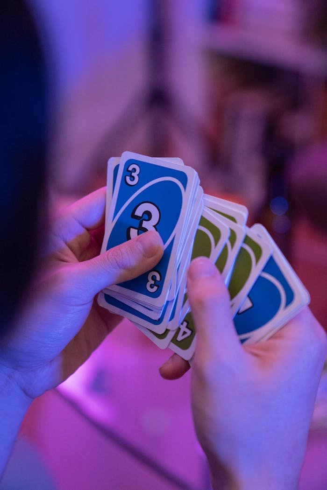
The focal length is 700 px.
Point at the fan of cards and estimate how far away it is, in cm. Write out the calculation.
Location: (185, 242)
Edge pixels: (108, 179), (276, 329)
Span in pixels = sqrt((276 - 108)**2 + (329 - 179)**2) = 225 px
Actual span ~ 14.0 cm
Depth = focal length * actual span / span in pixels = 700 * 14.0 / 225 = 43.6 cm
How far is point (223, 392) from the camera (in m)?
0.378
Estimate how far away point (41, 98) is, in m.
0.317
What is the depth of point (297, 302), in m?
0.411
